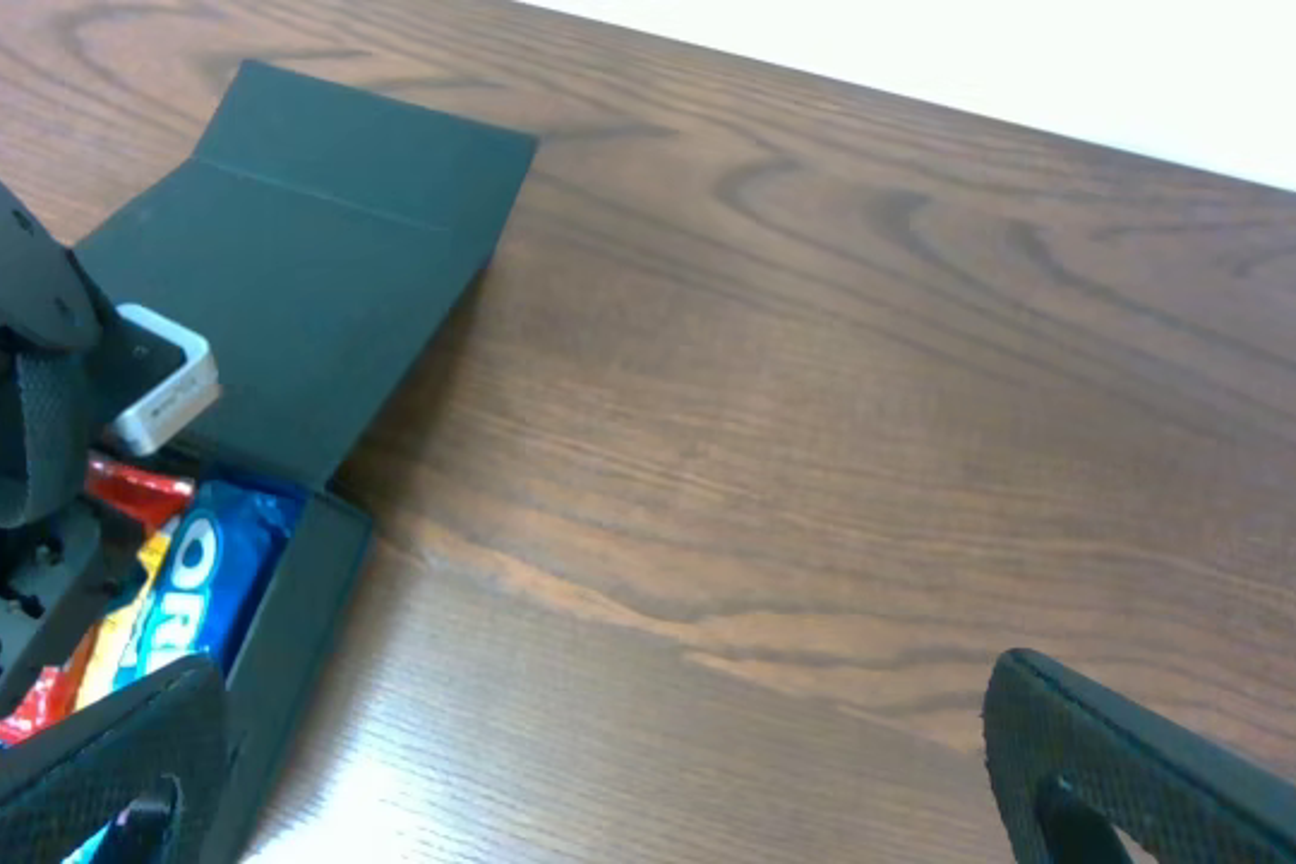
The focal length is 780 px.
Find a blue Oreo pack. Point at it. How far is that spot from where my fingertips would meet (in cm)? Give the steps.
Where the fingertips would meet: at (593, 713), depth ≈ 9.5 cm
Blue Oreo pack: at (236, 524), depth ≈ 33.1 cm
Forward = object depth - fingertip depth = 33.1 - 9.5 = 23.6 cm
Right of the fingertips ≈ -15.3 cm
Down from the fingertips ≈ 0.6 cm
Total distance = sqrt(forward^2 + right^2 + down^2) = sqrt(23.6^2 + (-15.3)^2 + 0.6^2) = 28.1 cm
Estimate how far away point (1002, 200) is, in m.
0.443
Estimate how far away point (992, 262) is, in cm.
43.3
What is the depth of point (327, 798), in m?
0.373
